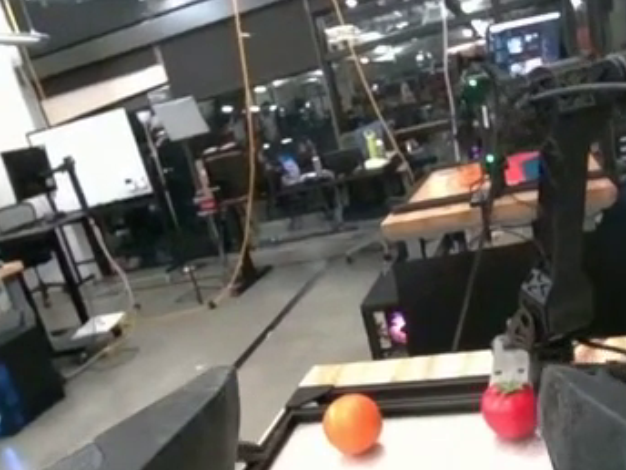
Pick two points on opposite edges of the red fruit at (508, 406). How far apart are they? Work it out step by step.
True span: about 6.0 cm
Opposite edges: (508, 387), (508, 439)
Span in the image = 439 - 387 = 52 px
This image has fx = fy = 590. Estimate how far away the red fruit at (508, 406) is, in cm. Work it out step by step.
Depth = focal length * true span / span in the image = 590 * 6.0 / 52 = 68.1 cm
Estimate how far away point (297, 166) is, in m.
4.42
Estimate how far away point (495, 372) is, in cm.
82.5
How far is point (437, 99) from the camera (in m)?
4.63
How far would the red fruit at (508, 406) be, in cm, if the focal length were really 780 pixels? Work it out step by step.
Depth = focal length * true span / span in the image = 780 * 6.0 / 52 = 90.0 cm
